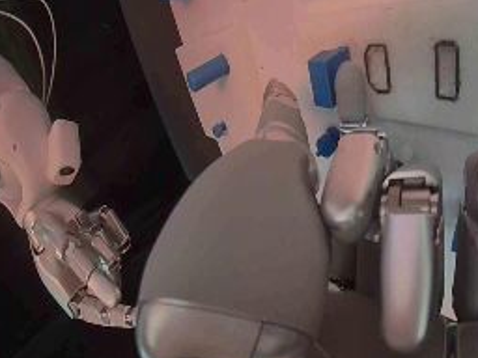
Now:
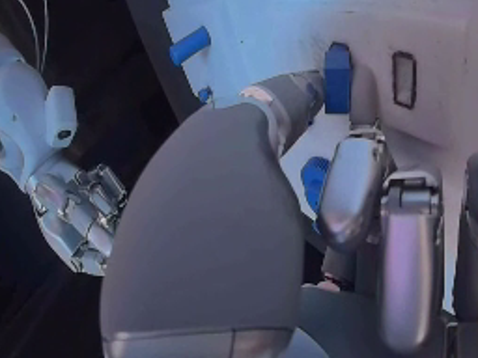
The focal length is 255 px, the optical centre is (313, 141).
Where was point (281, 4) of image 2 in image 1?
[310, 17]
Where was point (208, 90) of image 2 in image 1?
[222, 125]
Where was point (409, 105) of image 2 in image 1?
[453, 97]
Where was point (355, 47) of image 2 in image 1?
[393, 45]
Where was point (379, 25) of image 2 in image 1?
[419, 17]
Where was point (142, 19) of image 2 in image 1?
[152, 65]
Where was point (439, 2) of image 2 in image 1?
out of view
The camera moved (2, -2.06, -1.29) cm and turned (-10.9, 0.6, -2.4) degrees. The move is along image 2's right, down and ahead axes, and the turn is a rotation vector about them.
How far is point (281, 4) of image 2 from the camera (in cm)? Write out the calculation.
In image 1: (310, 17)
Lens distortion: too large to triangulate
Estimated depth ≈ 15.0 cm
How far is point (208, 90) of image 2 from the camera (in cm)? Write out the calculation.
In image 1: (222, 125)
Lens distortion: too large to triangulate
Estimated depth ≈ 27.5 cm
